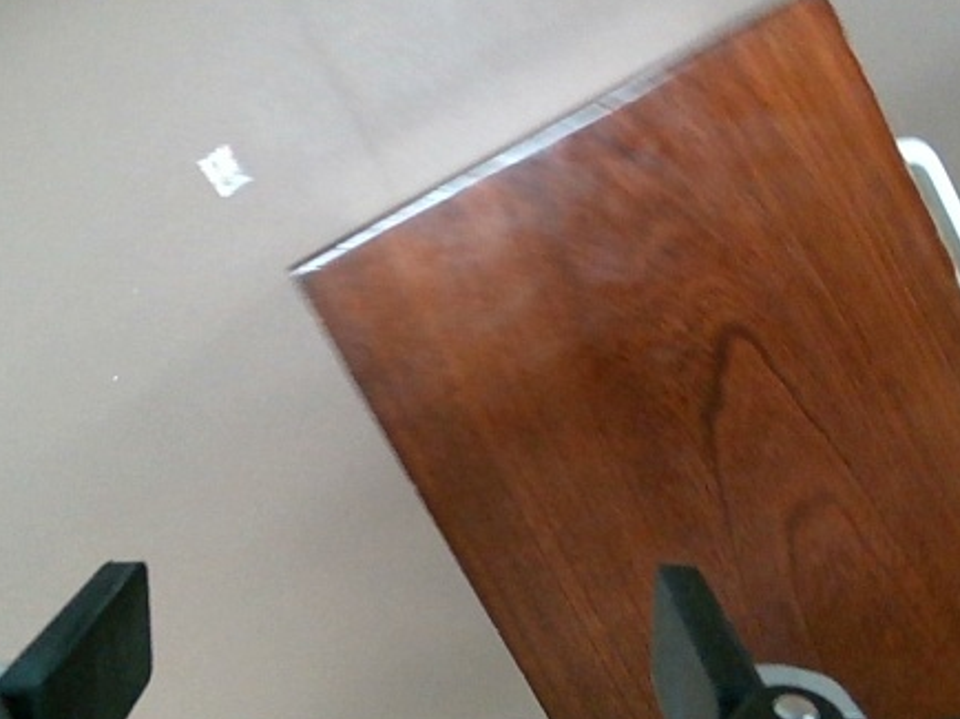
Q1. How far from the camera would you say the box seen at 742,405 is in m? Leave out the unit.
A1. 0.376

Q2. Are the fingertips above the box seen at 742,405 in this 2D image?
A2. no

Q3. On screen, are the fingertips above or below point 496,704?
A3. above

